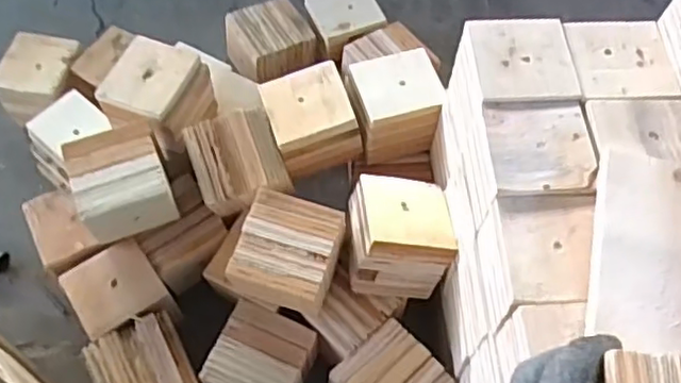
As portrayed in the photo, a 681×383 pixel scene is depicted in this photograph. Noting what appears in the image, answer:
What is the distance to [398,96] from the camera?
759 millimetres

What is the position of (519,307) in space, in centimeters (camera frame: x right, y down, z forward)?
(13.3, 8.6, 50.5)

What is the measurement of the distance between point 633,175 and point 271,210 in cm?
33.1

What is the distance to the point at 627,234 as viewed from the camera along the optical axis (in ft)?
1.684

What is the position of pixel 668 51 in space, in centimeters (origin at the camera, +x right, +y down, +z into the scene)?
(30.1, -12.8, 62.5)

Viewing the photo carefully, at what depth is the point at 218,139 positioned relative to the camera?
0.738 metres

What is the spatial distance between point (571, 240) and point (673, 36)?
0.230 meters

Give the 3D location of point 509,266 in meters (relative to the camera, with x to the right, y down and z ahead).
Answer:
(0.130, 0.058, 0.525)

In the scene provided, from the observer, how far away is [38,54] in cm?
90.8

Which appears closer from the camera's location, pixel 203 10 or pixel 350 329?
pixel 350 329

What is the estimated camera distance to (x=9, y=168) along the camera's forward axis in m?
0.927

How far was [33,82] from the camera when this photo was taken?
0.886 meters

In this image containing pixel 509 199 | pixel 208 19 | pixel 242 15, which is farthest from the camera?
pixel 208 19

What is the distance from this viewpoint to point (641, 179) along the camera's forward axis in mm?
536

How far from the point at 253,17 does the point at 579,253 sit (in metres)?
0.592

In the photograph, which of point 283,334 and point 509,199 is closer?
point 509,199

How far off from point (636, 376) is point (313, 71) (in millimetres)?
509

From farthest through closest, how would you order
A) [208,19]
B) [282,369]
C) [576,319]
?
[208,19]
[282,369]
[576,319]

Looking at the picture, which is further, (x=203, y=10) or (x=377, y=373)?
(x=203, y=10)

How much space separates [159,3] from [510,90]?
0.702 metres

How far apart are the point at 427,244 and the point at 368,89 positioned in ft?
0.625

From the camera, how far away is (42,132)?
33.51 inches

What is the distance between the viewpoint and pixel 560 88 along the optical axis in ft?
1.989
